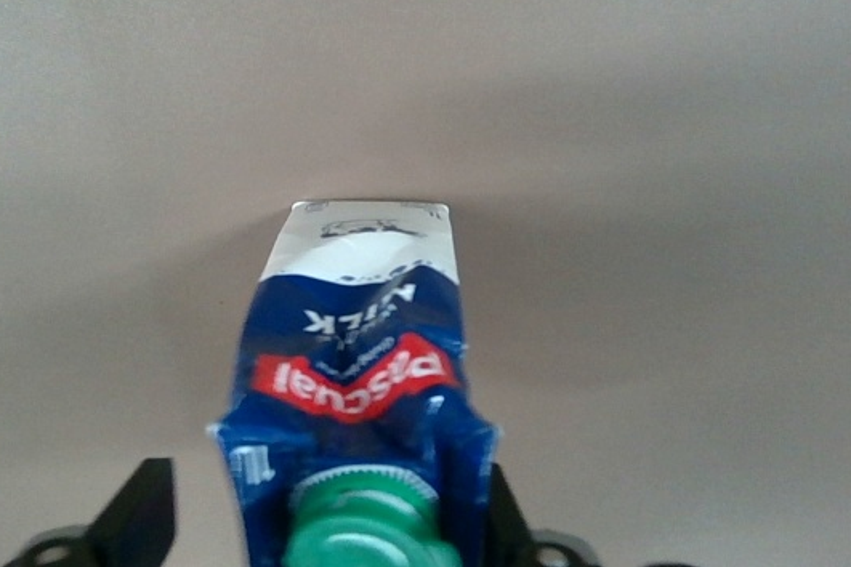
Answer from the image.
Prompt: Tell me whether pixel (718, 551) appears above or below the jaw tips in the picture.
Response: Below.

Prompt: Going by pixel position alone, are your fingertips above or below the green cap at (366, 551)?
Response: Above.

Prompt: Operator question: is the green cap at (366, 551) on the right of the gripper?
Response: Yes.

